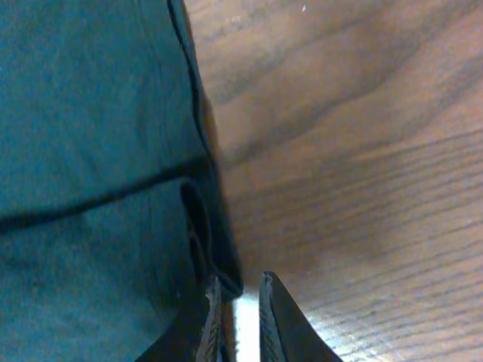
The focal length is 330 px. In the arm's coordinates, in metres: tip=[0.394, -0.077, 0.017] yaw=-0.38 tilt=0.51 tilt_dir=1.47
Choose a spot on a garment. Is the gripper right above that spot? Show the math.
Garment: pixel (75, 234)
Spot straight below the gripper: (250, 276)
Offset right in the picture: about -0.071 m
Offset up in the picture: about 0.014 m
Picture right, in the arm's axes = (cos(yaw), sin(yaw)) = (cos(-0.38), sin(-0.38)) = (0.929, -0.371)
Picture up, in the arm's axes = (-sin(yaw), cos(yaw)) = (0.371, 0.929)
Move = offset right * picture right + offset up * picture up = -0.071 * (0.929, -0.371) + 0.014 * (0.371, 0.929) = (-0.061, 0.039) m
New position = tip + move = (0.394, -0.077) + (-0.061, 0.039) = (0.333, -0.038) m
Distance to move = sqrt((-0.061)^2 + 0.039^2) = 0.072 m
Lined up (within 0.02 m)? 0.072 >= 0.02, so no
